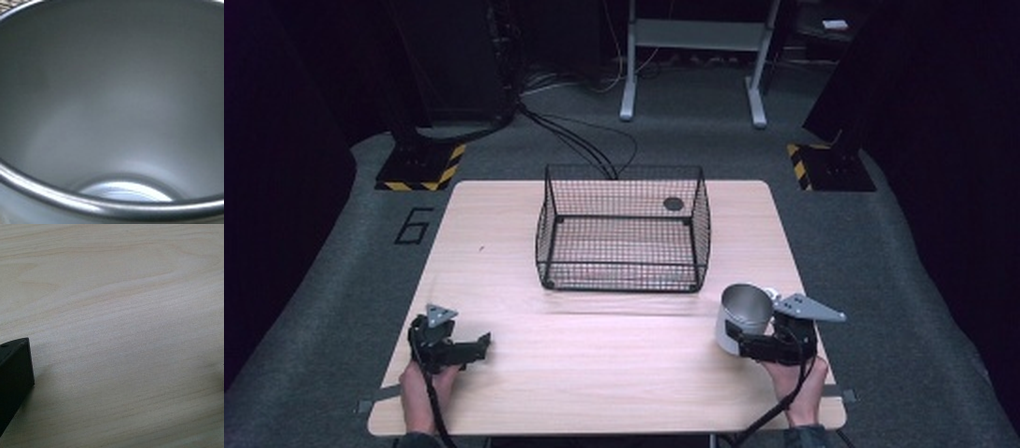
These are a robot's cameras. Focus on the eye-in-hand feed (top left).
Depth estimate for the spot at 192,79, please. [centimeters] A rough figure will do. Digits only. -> 10
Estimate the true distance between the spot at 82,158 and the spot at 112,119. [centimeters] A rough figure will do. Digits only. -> 2
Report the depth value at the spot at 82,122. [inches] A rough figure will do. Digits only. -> 5
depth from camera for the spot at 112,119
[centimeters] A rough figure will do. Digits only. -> 12
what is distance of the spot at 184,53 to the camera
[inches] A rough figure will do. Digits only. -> 4
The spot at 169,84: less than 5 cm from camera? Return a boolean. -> false
